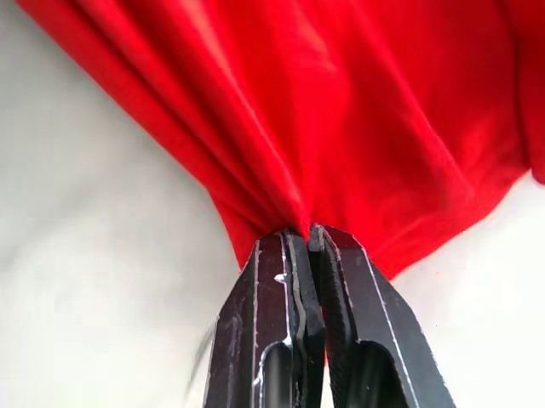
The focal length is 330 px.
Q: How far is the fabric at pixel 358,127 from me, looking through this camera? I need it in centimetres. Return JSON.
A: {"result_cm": 10.8}
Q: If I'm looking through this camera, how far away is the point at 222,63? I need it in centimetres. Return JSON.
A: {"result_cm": 8.0}
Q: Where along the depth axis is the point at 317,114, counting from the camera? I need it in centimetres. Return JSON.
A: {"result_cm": 9.8}
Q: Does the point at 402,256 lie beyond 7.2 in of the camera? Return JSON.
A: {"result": false}
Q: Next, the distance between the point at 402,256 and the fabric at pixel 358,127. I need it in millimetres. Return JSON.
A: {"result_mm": 57}
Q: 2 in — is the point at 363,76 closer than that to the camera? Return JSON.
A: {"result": false}
